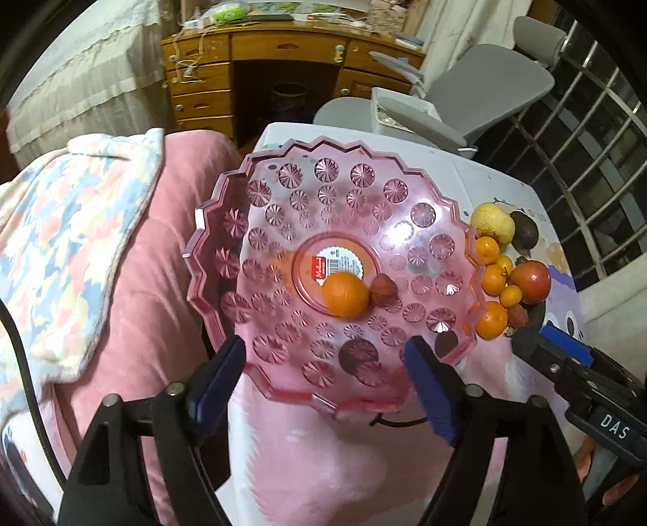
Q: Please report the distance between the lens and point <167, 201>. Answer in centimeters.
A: 41.8 centimeters.
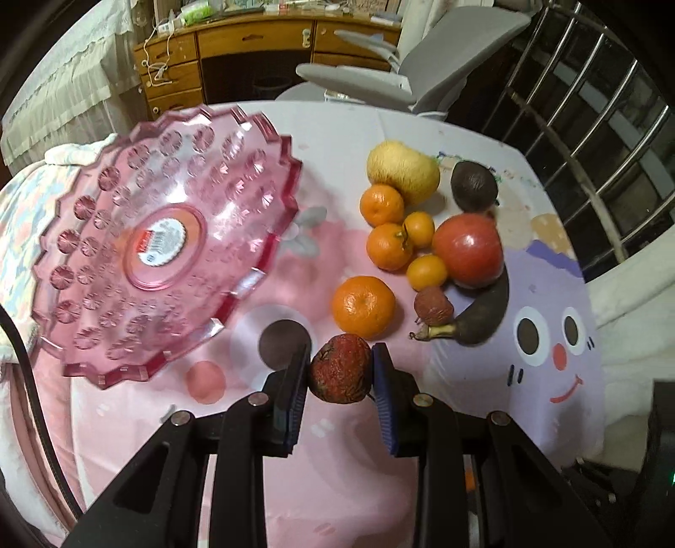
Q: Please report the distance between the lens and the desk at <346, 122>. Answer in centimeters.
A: 31.9 centimeters.
